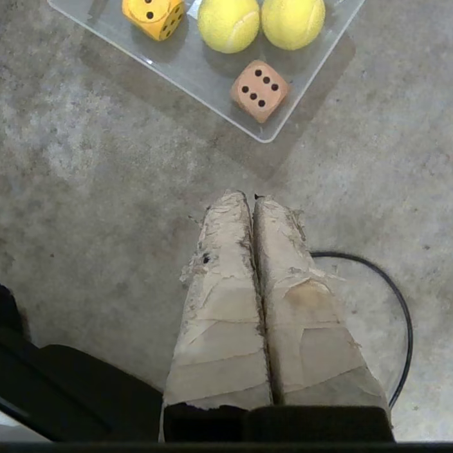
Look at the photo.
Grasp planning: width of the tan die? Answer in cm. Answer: 5.1 centimetres
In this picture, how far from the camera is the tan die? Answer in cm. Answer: 42.6 centimetres
